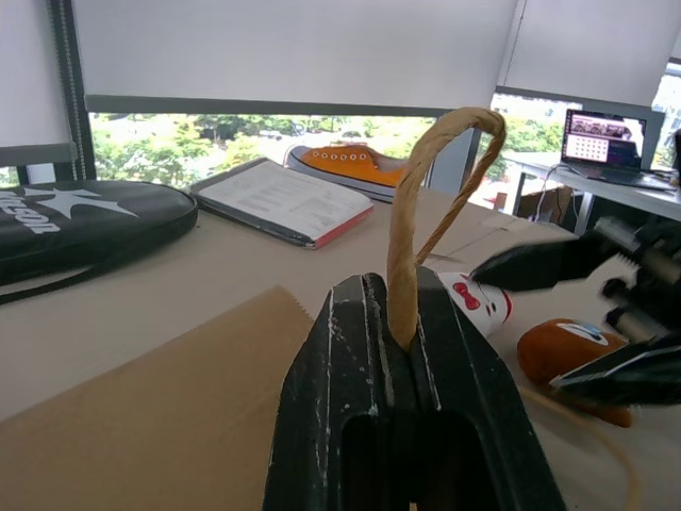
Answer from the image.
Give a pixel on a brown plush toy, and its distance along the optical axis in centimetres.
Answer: (x=569, y=345), 29.8 centimeters
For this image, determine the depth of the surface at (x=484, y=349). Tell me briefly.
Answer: From the lens, the surface at (x=484, y=349) is about 6.5 centimeters away.
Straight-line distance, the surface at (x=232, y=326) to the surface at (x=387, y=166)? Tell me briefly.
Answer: The distance separating the surface at (x=232, y=326) and the surface at (x=387, y=166) is roughly 47.5 centimeters.
